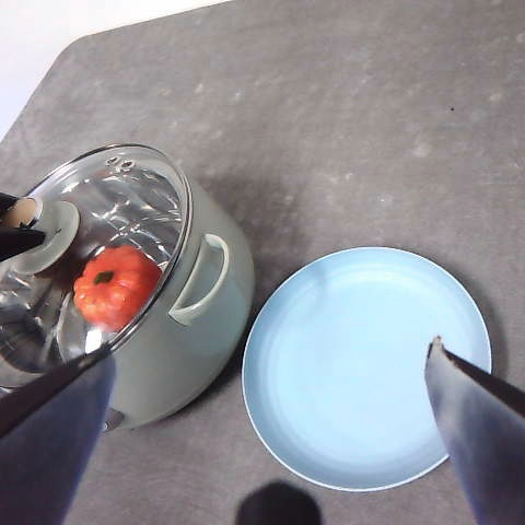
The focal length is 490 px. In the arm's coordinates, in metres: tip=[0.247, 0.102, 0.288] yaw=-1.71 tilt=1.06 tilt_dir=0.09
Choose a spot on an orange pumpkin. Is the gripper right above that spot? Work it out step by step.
Orange pumpkin: at (117, 281)
Spot straight below the gripper: below the image
Error right in the image ≈ -0.211 m
Error up in the image ≈ 0.185 m
Image right, in the arm's axes = (cos(yaw), sin(yaw)) = (cos(-1.71), sin(-1.71)) = (-0.139, -0.990)
Image up, in the arm's axes = (-sin(yaw), cos(yaw)) = (0.990, -0.139)
Move = error right × image right + error up × image up = -0.211 × (-0.139, -0.990) + 0.185 × (0.990, -0.139) = (0.212, 0.183) m
Target = tip + move = (0.247, 0.102) + (0.212, 0.183) = (0.459, 0.285) m
Distance to move = √(0.212² + 0.183²) = 0.280 m
Lined up (within 0.02 m)? 0.280 ≥ 0.02, so no
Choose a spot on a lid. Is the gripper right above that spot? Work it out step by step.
Lid: at (120, 196)
Spot straight below the gripper: below the image
Error right in the image ≈ -0.229 m
Error up in the image ≈ 0.293 m
Image right, in the arm's axes = (cos(yaw), sin(yaw)) = (cos(-1.71), sin(-1.71)) = (-0.139, -0.990)
Image up, in the arm's axes = (-sin(yaw), cos(yaw)) = (0.990, -0.139)
Move = error right × image right + error up × image up = -0.229 × (-0.139, -0.990) + 0.293 × (0.990, -0.139) = (0.322, 0.186) m
Target = tip + move = (0.247, 0.102) + (0.322, 0.186) = (0.569, 0.288) m
Distance to move = √(0.322² + 0.186²) = 0.372 m
Lined up (within 0.02 m)? 0.372 ≥ 0.02, so no
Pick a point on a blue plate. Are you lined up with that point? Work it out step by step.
Blue plate: at (336, 393)
Spot straight below the gripper: below the image
Error right in the image ≈ -0.048 m
Error up in the image ≈ 0.098 m
Image right, in the arm's axes = (cos(yaw), sin(yaw)) = (cos(-1.71), sin(-1.71)) = (-0.139, -0.990)
Image up, in the arm's axes = (-sin(yaw), cos(yaw)) = (0.990, -0.139)
Move = error right × image right + error up × image up = -0.048 × (-0.139, -0.990) + 0.098 × (0.990, -0.139) = (0.104, 0.034) m
Target = tip + move = (0.247, 0.102) + (0.104, 0.034) = (0.351, 0.136) m
Distance to move = √(0.104² + 0.034²) = 0.109 m
Lined up (within 0.02 m)? 0.109 ≥ 0.02, so no
